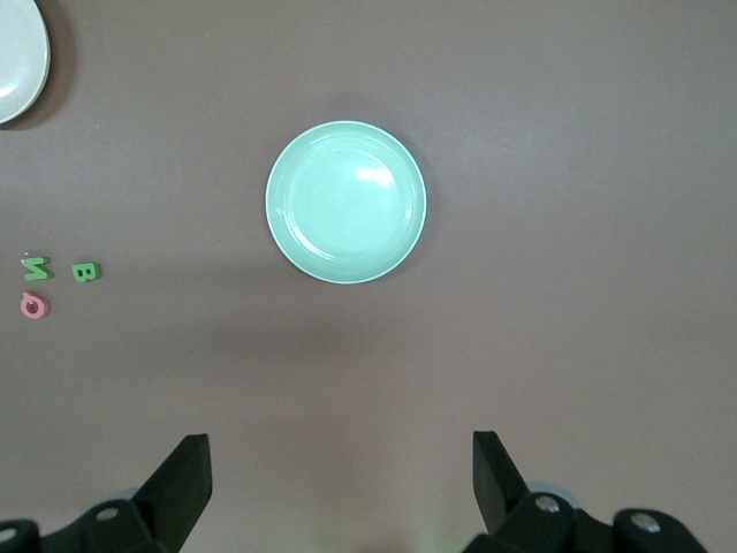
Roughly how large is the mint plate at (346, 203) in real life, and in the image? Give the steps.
True size ≈ 19.9 cm
Opposite edges: (346, 121), (346, 283)
Size in pixels = 283 - 121 = 162 px
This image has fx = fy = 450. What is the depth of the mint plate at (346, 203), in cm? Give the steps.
Depth = focal length · true size / size in pixels = 450 · 19.9 / 162 = 55.3 cm
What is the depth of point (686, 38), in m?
0.523
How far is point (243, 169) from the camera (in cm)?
57.0
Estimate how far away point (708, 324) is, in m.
0.579
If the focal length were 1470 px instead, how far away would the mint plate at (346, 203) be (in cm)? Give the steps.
Depth = focal length · true size / size in pixels = 1470 · 19.9 / 162 = 180.6 cm
